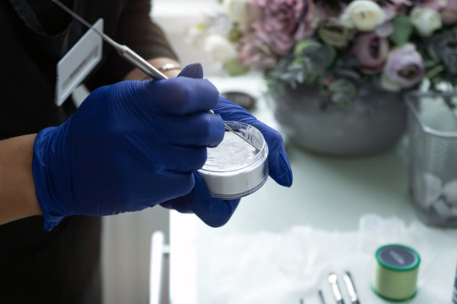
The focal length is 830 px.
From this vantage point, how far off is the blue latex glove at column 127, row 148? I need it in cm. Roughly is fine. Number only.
61
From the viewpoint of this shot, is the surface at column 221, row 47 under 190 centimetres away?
Yes.
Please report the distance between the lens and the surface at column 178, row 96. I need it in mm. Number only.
592
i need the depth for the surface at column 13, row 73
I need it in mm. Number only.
700
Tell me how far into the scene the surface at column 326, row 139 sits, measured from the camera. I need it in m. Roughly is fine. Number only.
0.90
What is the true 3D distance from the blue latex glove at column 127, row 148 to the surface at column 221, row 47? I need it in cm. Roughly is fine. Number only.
31
